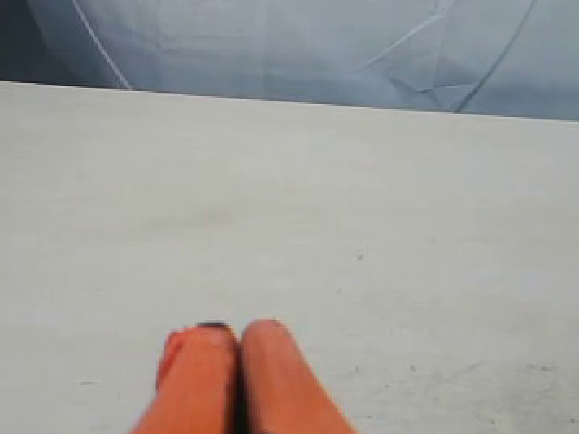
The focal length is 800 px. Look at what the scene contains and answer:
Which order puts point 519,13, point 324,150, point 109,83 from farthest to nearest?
point 109,83, point 519,13, point 324,150

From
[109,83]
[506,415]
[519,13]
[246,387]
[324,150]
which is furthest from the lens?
[109,83]

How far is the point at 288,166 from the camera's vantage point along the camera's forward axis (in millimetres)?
574

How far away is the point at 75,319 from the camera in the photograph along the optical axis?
1.345 feet

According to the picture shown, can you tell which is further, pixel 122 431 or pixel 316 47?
pixel 316 47

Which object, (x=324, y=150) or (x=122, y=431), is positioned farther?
(x=324, y=150)

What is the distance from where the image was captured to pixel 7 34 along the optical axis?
999 mm

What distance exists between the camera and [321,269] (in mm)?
471

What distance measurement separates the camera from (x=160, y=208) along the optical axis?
50.8 centimetres

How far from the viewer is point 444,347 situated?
424 mm

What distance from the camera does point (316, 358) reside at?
0.405 meters

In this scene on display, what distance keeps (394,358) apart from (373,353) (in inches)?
0.42

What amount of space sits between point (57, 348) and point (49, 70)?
51.5 centimetres

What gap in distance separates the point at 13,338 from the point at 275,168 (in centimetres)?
23.7

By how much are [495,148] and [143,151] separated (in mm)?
269

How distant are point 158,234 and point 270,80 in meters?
0.273

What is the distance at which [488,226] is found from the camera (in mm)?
530

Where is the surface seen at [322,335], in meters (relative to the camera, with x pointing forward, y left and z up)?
(0.420, -0.017, -0.061)

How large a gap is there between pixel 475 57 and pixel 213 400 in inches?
26.05

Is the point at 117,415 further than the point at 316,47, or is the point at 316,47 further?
the point at 316,47

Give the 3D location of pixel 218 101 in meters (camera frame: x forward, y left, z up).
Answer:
(0.659, 0.059, 0.096)

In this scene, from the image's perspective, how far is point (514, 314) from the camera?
45.3cm

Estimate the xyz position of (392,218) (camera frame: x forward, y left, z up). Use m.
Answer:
(0.527, -0.067, -0.001)
